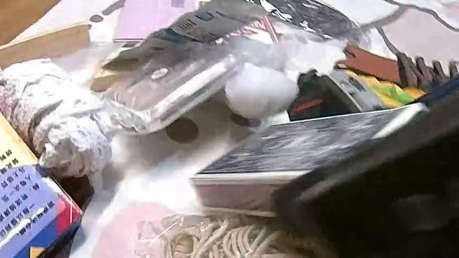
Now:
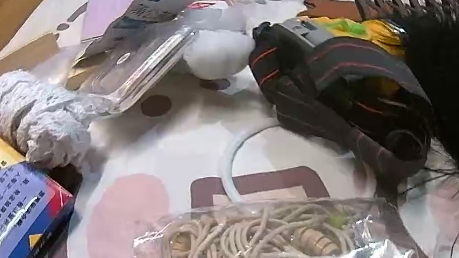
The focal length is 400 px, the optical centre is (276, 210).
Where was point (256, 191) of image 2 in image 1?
out of view
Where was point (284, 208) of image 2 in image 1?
out of view
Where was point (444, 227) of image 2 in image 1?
out of view
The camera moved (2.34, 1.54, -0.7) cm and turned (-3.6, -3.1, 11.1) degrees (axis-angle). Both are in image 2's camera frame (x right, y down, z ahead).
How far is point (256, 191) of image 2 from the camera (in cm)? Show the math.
Same point in image 1: out of view, so can't triangulate
Depth ≈ 20.4 cm
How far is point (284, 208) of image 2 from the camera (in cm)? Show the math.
Same point in image 1: out of view, so can't triangulate
Depth ≈ 17.8 cm
